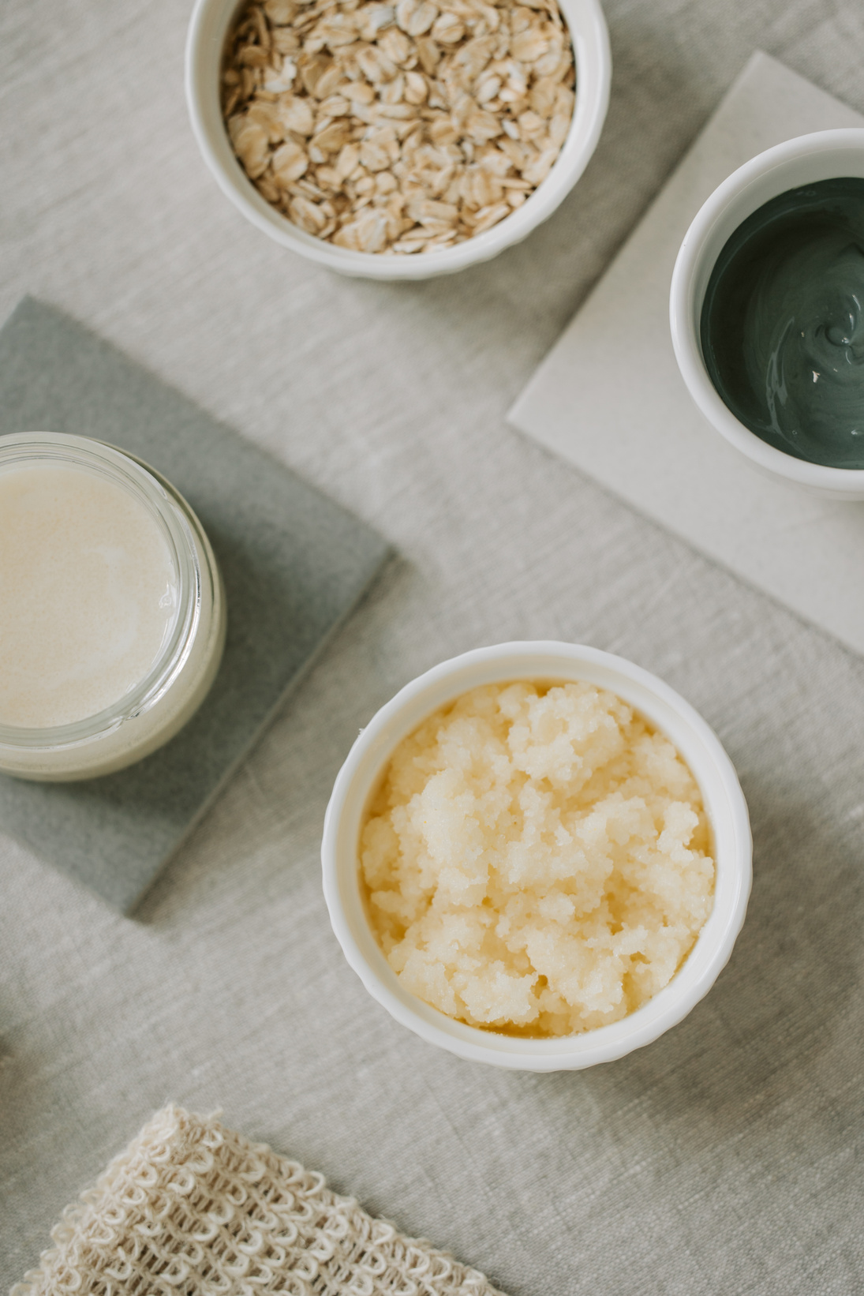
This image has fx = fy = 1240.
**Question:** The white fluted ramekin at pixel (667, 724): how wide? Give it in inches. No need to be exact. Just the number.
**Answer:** 4

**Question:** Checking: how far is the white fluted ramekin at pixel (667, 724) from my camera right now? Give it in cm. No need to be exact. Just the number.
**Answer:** 27

